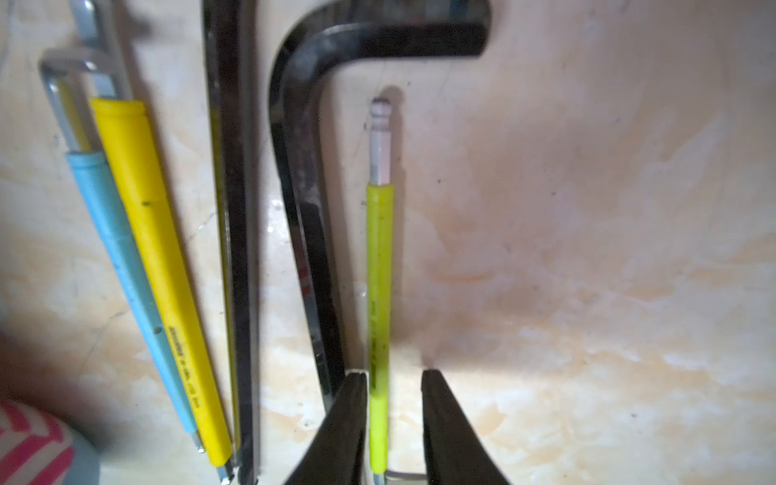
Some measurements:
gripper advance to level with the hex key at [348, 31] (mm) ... 6
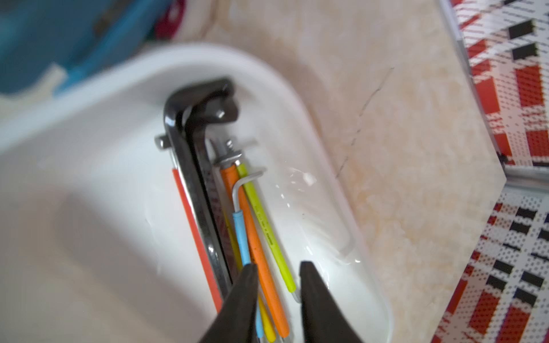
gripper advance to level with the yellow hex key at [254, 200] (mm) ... 63
